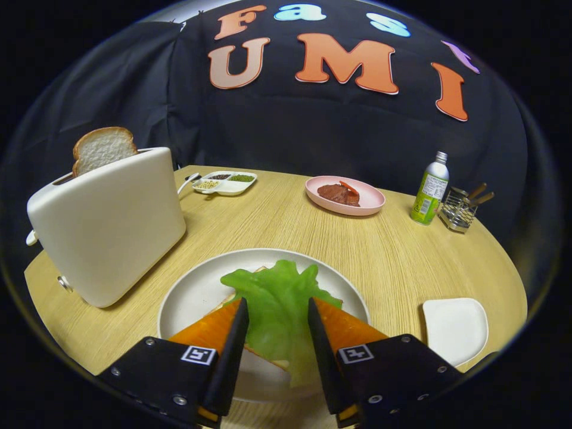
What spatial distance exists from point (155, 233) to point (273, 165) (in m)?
0.66

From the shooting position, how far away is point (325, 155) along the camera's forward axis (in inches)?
27.65

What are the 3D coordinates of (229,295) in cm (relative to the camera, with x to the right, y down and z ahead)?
(-6.1, 10.0, 18.9)

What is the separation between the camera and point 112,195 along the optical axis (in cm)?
13.4

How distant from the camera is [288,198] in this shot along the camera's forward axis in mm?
496

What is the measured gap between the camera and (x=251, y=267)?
0.23m

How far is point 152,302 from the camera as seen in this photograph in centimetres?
16.9

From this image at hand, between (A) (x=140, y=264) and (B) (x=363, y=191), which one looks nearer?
(A) (x=140, y=264)

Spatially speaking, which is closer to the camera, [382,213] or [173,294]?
[173,294]

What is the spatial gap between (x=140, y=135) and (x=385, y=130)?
1.05 metres

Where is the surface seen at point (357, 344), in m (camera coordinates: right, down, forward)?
(0.036, 0.073, 0.071)

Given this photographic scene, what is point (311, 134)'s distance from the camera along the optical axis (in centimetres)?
67.8

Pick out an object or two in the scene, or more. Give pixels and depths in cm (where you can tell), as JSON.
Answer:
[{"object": "bread", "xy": [263, 356]}, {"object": "round plate", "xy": [190, 298], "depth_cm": 17.2}, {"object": "lettuce leaf", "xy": [276, 309], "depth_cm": 14.2}, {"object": "toaster", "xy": [107, 223]}]

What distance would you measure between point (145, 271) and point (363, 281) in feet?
0.96

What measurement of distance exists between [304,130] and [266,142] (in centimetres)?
17.3

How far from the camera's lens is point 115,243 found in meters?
0.15

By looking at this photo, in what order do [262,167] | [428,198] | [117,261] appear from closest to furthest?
[117,261] < [428,198] < [262,167]

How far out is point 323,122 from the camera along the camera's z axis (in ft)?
2.09
